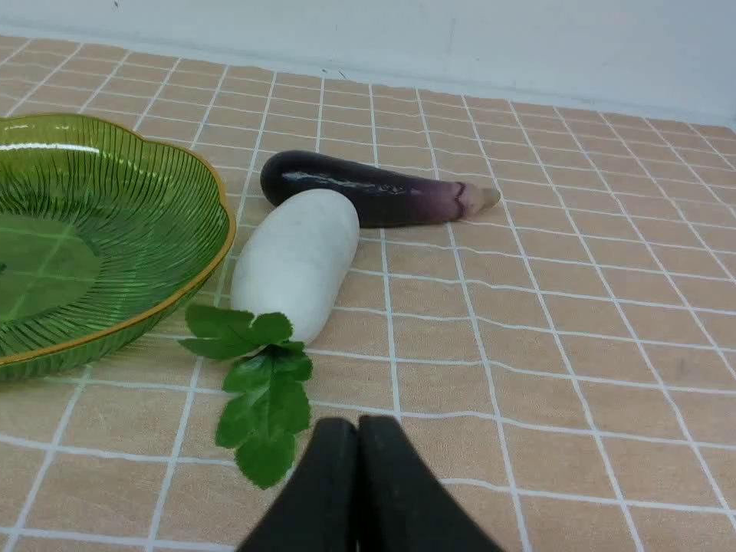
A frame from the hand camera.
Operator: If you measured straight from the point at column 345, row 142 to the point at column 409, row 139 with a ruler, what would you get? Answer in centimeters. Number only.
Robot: 6.3
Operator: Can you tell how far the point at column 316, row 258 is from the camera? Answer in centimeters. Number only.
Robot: 34.1
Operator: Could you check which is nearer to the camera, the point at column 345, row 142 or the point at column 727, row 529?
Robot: point at column 727, row 529
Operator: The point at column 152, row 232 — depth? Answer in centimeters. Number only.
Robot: 41.7
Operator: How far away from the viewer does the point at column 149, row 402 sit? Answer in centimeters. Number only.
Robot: 30.9
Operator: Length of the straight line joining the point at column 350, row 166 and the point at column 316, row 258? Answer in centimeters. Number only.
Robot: 13.4
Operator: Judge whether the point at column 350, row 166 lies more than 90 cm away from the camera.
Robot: No
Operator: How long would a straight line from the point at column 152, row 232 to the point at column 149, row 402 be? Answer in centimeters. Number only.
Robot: 14.1
